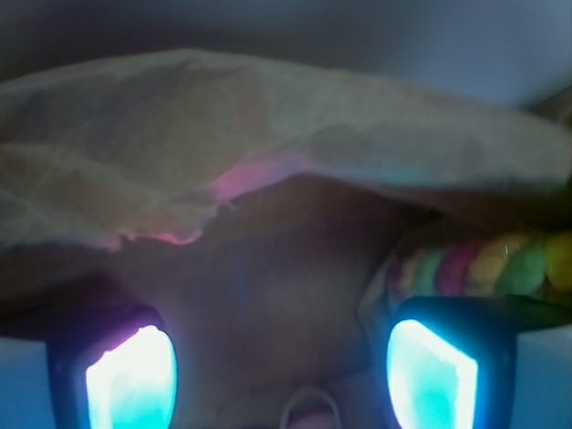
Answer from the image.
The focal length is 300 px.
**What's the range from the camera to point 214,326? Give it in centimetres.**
Roughly 12.9 centimetres.

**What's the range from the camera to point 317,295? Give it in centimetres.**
Roughly 14.0 centimetres.

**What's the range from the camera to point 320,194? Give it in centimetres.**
Roughly 14.2 centimetres.

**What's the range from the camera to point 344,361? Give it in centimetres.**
Roughly 13.4 centimetres.

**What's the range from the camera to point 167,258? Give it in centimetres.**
Roughly 12.8 centimetres.

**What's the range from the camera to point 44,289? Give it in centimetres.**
Roughly 11.6 centimetres.

